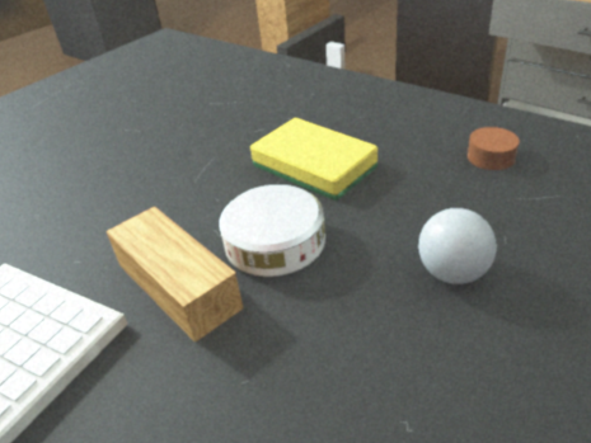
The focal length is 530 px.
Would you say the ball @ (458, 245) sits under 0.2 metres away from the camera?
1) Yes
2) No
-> 2
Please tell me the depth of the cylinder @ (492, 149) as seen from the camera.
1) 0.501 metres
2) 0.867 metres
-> 1
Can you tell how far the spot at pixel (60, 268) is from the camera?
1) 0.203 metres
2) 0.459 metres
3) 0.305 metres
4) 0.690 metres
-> 2
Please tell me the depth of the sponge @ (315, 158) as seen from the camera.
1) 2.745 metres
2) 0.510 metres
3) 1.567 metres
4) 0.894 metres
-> 2
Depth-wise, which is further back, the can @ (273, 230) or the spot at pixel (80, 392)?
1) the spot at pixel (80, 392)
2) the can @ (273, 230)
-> 2
